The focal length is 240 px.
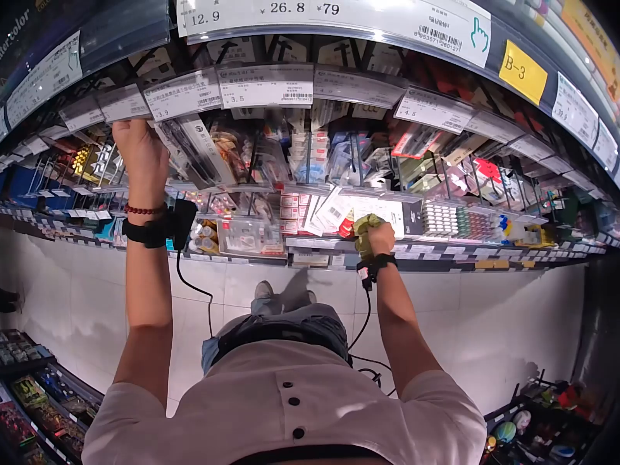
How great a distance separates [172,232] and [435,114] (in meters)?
0.343

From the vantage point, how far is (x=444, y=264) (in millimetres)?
1207

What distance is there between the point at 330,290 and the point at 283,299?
0.879ft

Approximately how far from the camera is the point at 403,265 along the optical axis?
123.3cm

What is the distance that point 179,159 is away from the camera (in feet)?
0.905

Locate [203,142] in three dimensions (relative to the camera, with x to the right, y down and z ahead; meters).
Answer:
(-0.131, -0.112, 0.258)

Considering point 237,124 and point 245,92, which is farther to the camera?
point 237,124

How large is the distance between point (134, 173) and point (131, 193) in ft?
0.085

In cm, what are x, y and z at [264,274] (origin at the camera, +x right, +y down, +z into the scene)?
(-25.5, 23.6, 131.1)

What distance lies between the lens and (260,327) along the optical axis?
418mm

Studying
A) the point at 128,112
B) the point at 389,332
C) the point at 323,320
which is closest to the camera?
the point at 128,112

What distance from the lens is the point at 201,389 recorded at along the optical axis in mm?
212

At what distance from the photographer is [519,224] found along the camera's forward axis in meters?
0.681

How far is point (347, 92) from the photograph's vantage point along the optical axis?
18.2cm

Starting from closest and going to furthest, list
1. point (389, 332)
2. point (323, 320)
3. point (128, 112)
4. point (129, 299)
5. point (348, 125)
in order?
point (128, 112) → point (129, 299) → point (389, 332) → point (323, 320) → point (348, 125)

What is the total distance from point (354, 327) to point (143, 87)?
139.3 centimetres

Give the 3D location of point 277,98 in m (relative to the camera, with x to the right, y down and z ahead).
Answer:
(-0.027, -0.115, 0.179)

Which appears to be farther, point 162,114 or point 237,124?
point 237,124

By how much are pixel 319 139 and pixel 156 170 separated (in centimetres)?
34.4

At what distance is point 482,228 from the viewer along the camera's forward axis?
67.6 cm

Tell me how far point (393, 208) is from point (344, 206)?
156 millimetres

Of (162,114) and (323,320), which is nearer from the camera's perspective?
(162,114)

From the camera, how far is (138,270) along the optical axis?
24.3 cm
